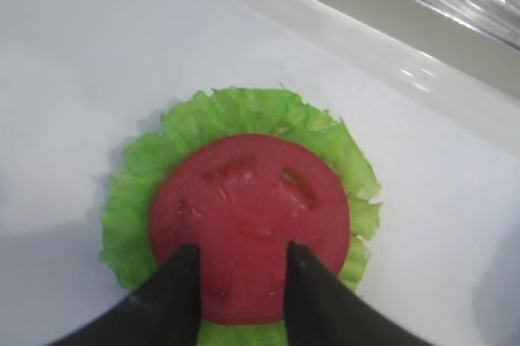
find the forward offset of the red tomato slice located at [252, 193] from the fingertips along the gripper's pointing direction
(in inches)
~1.9 in

